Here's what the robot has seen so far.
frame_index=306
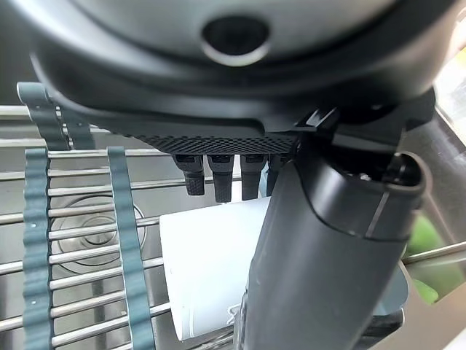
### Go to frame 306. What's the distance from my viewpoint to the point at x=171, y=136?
7 centimetres

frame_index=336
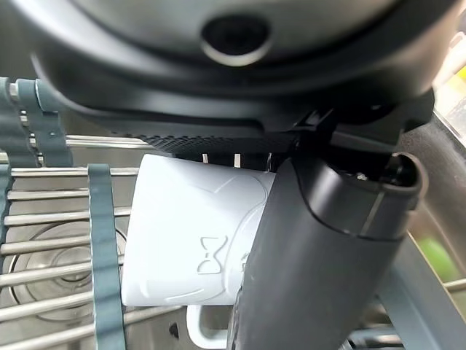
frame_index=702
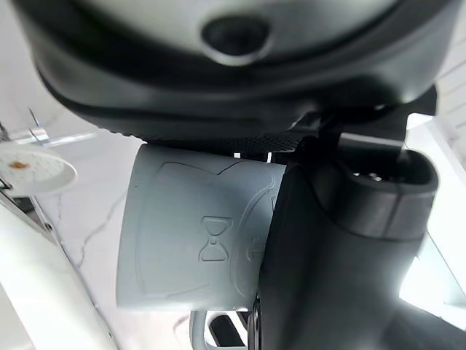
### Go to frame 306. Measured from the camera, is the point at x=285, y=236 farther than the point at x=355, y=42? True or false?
true

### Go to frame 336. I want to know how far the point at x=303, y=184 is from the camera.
7 centimetres

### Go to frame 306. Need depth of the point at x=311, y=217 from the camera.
7 centimetres

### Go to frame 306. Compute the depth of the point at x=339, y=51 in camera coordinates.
5 centimetres

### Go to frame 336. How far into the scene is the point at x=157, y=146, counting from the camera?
8 centimetres

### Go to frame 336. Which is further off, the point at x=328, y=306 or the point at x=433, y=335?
the point at x=433, y=335

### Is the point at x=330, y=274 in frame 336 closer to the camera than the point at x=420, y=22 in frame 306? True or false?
false

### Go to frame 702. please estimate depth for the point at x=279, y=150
9 centimetres

